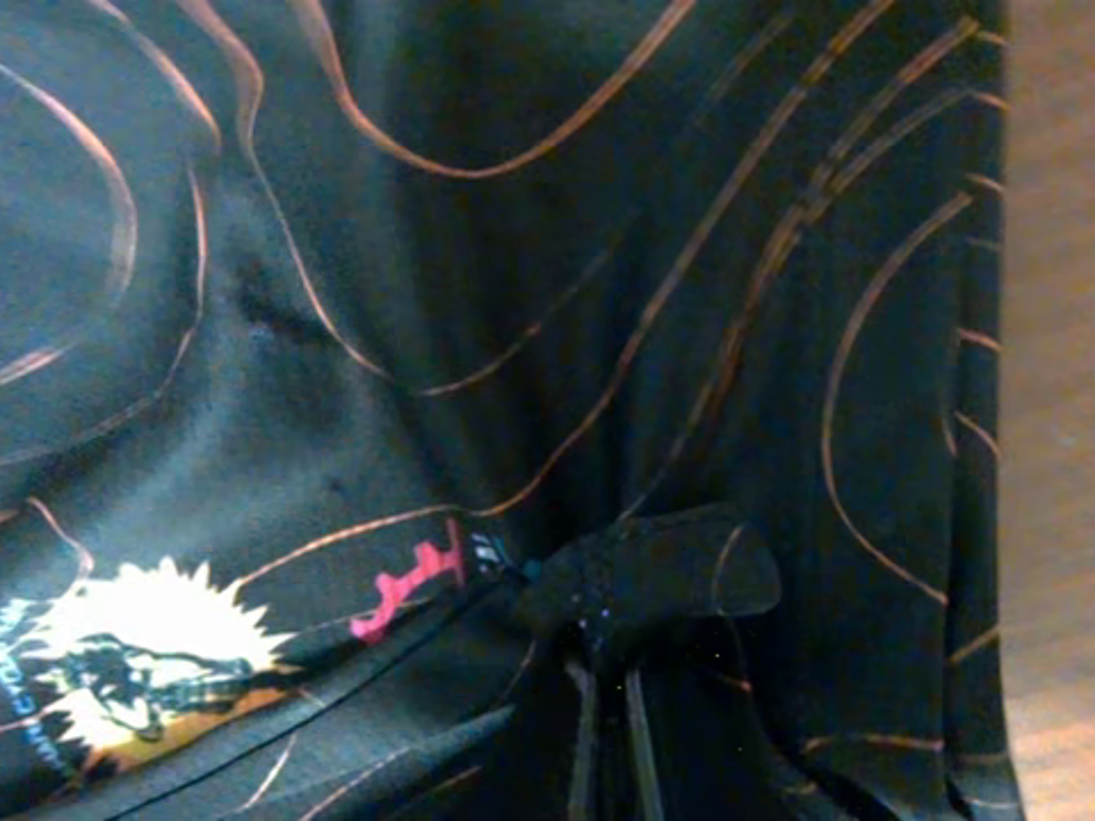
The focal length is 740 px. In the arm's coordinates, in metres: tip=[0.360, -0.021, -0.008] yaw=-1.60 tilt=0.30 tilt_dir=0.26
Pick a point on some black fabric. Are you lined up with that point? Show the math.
Black fabric: at (398, 293)
Going straight down, the gripper lands at: (608, 660)
Offset right in the picture ≈ -0.027 m
Offset up in the picture ≈ 0.048 m
Picture right, in the arm's axes = (cos(yaw), sin(yaw)) = (cos(-1.60), sin(-1.60)) = (-0.029, -1.000)
Picture up, in the arm's axes = (-sin(yaw), cos(yaw)) = (1.000, -0.029)
Move = offset right * picture right + offset up * picture up = -0.027 * (-0.029, -1.000) + 0.048 * (1.000, -0.029) = (0.049, 0.026) m
Target = tip + move = (0.360, -0.021) + (0.049, 0.026) = (0.409, 0.005) m
Distance to move = sqrt(0.049^2 + 0.026^2) = 0.055 m
Lined up (within 0.02 m)? 0.055 >= 0.02, so no
